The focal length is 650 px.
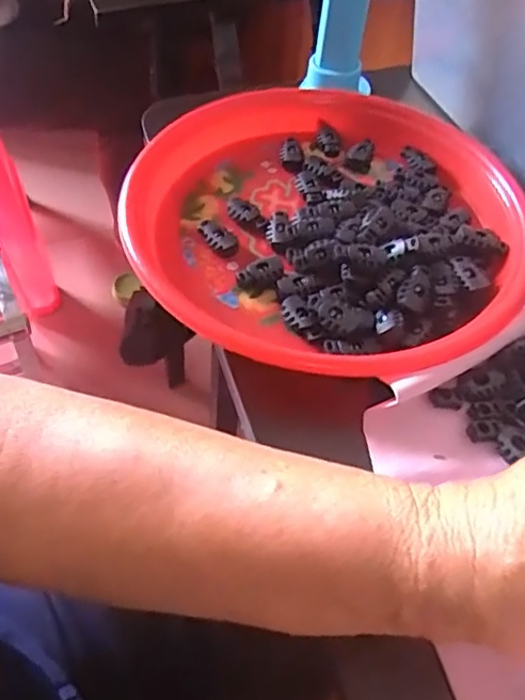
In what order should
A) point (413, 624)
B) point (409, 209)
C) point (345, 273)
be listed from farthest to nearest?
point (409, 209) → point (345, 273) → point (413, 624)

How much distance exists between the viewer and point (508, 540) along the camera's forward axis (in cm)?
21.6

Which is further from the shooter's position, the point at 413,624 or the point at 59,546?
the point at 59,546

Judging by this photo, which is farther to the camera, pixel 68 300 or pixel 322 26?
pixel 68 300

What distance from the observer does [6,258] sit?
119.0 cm

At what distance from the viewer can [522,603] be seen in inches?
8.48

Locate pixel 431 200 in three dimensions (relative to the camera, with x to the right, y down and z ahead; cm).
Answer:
(10.7, -9.6, 41.2)

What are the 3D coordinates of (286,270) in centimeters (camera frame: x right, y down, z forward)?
(1.3, -4.6, 37.0)

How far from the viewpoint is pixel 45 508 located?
0.260 m

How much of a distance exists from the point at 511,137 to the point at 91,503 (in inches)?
14.15

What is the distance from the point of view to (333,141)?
44.2 centimetres

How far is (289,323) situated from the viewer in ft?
1.148

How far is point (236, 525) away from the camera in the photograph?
0.246 m

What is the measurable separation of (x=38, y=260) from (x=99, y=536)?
43.05 inches

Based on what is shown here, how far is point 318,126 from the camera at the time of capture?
1.503ft

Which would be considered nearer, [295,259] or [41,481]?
[41,481]

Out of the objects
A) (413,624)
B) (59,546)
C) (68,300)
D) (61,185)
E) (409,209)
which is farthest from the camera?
(61,185)

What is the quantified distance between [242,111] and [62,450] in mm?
284

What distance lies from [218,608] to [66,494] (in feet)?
0.243

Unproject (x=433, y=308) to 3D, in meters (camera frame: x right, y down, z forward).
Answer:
(0.091, -0.023, 0.355)

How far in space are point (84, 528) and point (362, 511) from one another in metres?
0.107

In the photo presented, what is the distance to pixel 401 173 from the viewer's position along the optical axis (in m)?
0.432

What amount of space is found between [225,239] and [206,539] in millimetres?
184
